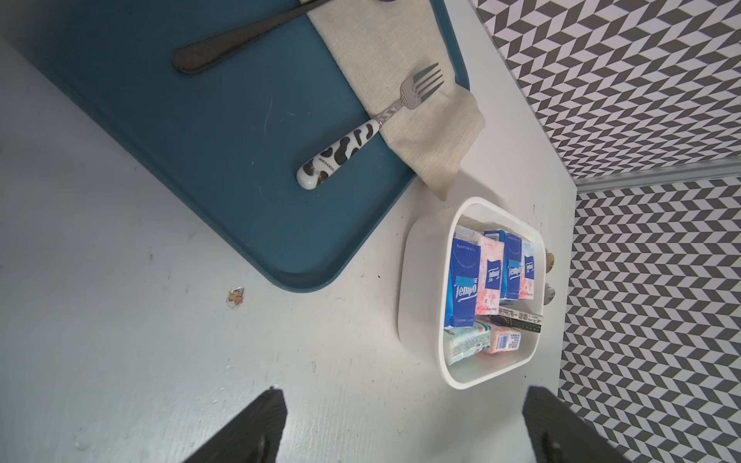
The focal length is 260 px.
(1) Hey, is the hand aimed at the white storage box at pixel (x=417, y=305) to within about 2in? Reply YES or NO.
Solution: NO
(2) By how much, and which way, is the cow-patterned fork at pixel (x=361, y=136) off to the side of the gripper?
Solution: 2.1cm left
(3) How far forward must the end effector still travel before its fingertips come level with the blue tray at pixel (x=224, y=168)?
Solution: around 9.8cm
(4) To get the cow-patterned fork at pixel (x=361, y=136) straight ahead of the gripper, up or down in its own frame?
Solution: up
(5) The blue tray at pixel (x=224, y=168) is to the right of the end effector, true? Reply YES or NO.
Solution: NO
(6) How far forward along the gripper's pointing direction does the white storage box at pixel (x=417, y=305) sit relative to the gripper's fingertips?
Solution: around 12.6cm
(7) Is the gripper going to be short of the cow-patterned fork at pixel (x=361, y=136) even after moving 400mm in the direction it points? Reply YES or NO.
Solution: NO
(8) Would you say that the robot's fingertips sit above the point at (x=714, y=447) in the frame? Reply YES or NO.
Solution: YES
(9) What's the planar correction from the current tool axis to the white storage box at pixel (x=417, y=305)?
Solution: 2.7cm right, then 6.6cm down
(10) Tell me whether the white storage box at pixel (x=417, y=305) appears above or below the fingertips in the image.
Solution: above
